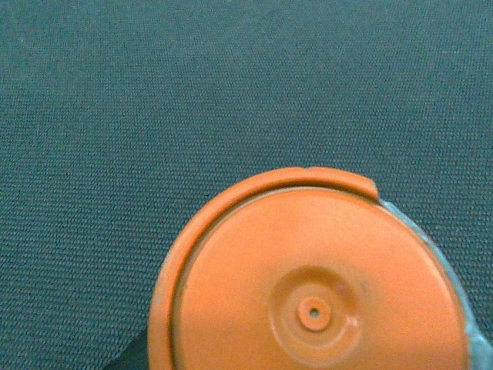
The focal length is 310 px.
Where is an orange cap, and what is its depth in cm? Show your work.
Location: (293, 273)
Opposite edges: (162, 269), (442, 269)
Apparent span = 442 - 162 = 280 px
True span: about 6.3 cm
Distance from the camera = focal length * true span / apparent span = 310 * 6.3 / 280 = 7.0 cm
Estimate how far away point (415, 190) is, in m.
0.138
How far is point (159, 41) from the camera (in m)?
0.207
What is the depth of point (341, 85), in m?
0.174
